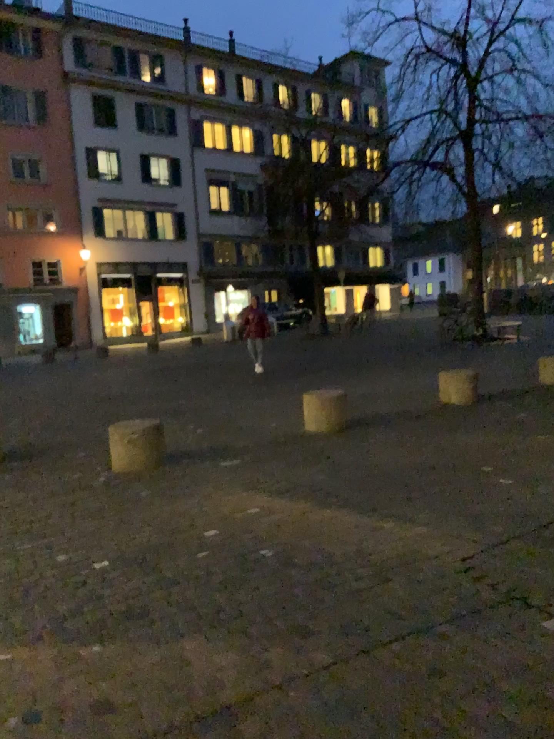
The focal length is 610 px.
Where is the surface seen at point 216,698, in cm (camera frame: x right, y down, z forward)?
(-20, 115, 210)

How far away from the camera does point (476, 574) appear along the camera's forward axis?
3.00 metres

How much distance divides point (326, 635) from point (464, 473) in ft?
8.67

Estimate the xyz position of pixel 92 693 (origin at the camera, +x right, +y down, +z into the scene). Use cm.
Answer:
(-66, 119, 220)

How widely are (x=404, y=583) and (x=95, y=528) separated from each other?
2071 mm

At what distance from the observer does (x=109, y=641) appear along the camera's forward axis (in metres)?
2.56

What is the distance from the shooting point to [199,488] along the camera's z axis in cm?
475

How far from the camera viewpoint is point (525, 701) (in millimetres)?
1975

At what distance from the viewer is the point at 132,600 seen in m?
2.90

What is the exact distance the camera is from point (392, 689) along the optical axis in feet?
6.84

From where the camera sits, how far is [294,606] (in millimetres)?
2736

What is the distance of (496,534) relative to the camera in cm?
351

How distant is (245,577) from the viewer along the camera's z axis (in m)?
3.07

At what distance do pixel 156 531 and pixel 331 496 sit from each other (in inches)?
50.5

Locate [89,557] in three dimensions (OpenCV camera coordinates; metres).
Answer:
(-1.06, 1.11, 3.49)
